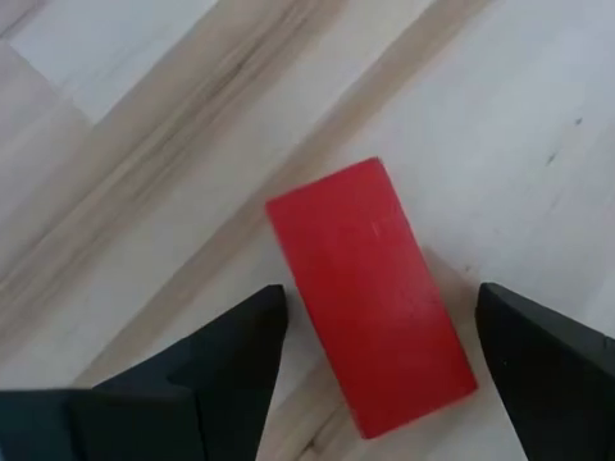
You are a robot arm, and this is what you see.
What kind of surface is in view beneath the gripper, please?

A pale wooden surface with brownish grain

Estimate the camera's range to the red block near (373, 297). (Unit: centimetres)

7.8

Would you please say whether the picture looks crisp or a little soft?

The picture looks a little soft, without much fine detail.

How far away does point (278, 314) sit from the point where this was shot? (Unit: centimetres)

9.3

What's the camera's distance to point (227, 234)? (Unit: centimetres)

9.6

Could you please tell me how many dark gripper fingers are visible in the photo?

Two gripper fingers

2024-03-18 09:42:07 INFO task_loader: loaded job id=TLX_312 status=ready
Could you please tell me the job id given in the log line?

The job id in the log line is TLX_312.

